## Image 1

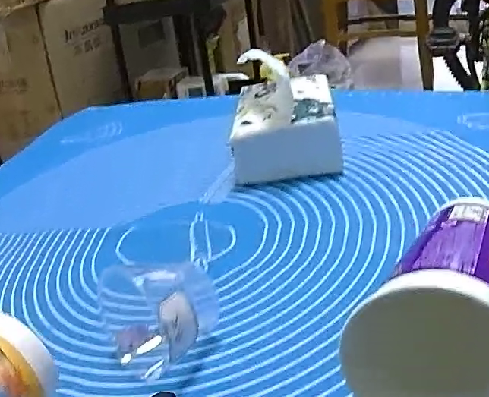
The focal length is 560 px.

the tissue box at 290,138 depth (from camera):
477 mm
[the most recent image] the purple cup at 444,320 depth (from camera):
208 mm
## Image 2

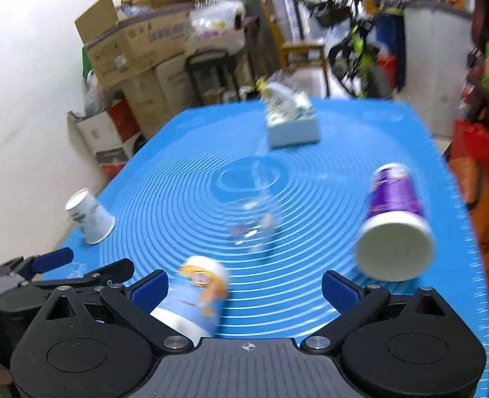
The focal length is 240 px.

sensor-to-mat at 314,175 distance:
363 mm
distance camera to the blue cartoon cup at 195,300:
192 mm
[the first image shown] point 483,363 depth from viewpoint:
206 mm
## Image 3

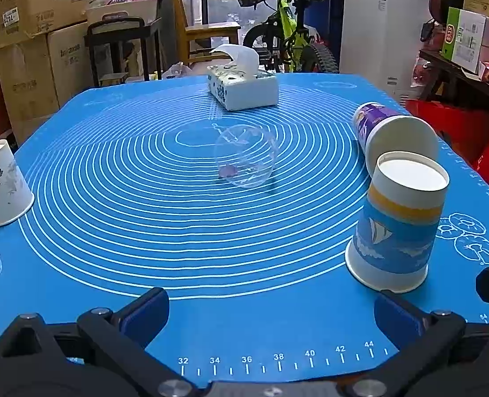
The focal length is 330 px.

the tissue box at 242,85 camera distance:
514 mm
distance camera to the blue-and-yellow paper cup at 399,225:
199 mm
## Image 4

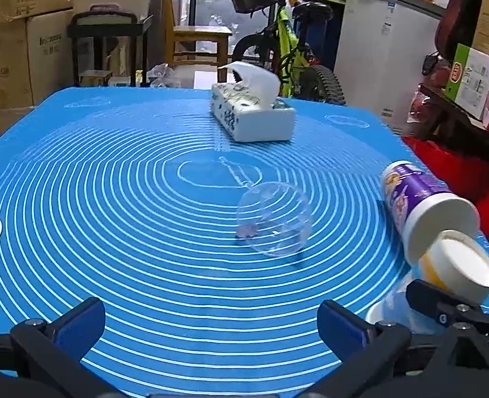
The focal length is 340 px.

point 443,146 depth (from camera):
1163 mm
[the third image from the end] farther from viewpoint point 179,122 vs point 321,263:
Point 179,122
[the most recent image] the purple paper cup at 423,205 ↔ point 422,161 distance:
931 mm
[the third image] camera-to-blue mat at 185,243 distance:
281 mm
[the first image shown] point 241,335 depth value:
329 mm
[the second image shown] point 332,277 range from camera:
117 mm
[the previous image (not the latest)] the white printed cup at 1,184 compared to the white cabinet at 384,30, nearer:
The white printed cup
